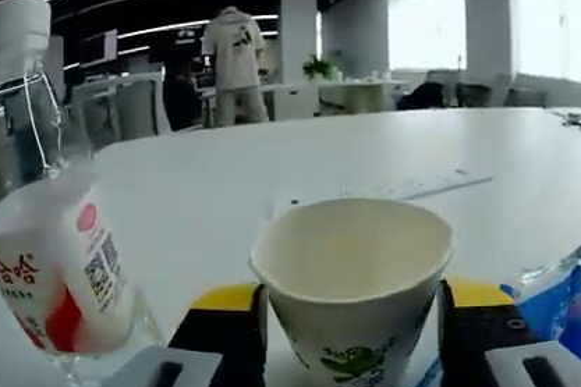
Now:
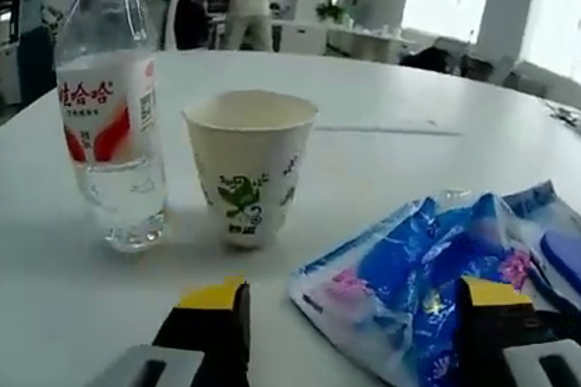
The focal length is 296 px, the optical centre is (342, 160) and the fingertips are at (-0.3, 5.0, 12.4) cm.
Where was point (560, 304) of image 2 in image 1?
out of view
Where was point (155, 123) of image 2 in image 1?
[120, 285]
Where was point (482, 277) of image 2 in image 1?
out of view
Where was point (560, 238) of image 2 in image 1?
out of view
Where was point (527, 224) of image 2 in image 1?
out of view
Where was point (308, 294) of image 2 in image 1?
out of view
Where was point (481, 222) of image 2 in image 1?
[574, 300]
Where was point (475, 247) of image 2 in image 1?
[575, 332]
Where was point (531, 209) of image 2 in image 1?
out of view
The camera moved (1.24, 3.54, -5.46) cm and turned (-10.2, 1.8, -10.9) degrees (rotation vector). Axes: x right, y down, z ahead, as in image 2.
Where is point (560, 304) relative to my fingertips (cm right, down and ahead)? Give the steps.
Same point in image 1: out of view, so can't triangulate
Estimated depth ~ 14.2 cm
Right of the camera ~ 14.8 cm
Down from the camera ~ 9.8 cm
Offset = (right, down, depth) - fingertips = (14.8, 9.8, 14.2) - (-0.3, 5.0, 12.4) = (15.1, 4.8, 1.8) cm
Would closing now pinch that exact spot? no
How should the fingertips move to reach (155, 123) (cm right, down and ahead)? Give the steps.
Same point in image 1: (120, 285)
Lens distortion: too large to triangulate
Estimated depth ~ 13.3 cm
Right of the camera ~ -9.9 cm
Down from the camera ~ -2.0 cm
Offset = (right, down, depth) - fingertips = (-9.9, -2.0, 13.3) - (-0.3, 5.0, 12.4) = (-9.6, -7.0, 0.9) cm
Would closing now pinch that exact spot? no
